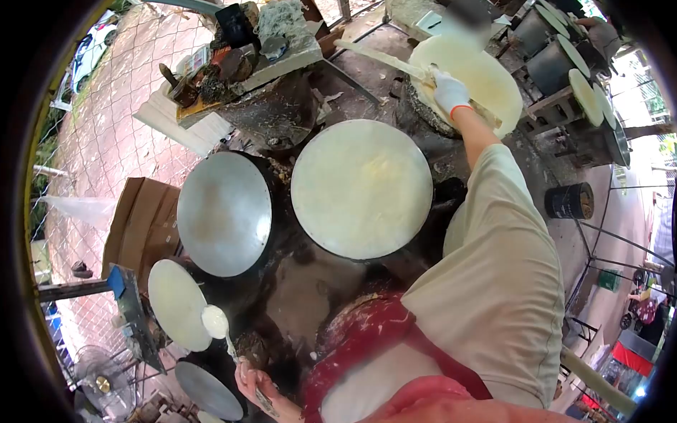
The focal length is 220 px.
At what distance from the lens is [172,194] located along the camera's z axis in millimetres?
1166

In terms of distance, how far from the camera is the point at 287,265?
1380 mm

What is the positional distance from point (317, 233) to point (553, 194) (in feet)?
6.606

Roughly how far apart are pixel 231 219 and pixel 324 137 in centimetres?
35.8

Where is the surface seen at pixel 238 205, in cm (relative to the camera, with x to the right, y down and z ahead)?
(-29.1, -2.1, 59.4)

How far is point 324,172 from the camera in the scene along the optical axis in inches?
23.47

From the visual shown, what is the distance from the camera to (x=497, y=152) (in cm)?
28.6

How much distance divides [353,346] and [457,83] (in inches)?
24.03

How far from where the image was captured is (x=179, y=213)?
0.612 meters

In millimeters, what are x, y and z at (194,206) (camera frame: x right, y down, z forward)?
(-458, -24, 592)

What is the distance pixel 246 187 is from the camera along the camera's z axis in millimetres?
595

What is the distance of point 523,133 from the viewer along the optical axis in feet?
4.251

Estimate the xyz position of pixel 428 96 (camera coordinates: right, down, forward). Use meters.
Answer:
(0.242, -0.326, 0.517)

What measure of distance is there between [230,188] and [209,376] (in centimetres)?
70.8

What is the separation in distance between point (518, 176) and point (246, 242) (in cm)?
65.4

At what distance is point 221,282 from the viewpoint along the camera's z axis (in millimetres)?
894

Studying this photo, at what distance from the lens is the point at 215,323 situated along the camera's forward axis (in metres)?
0.439
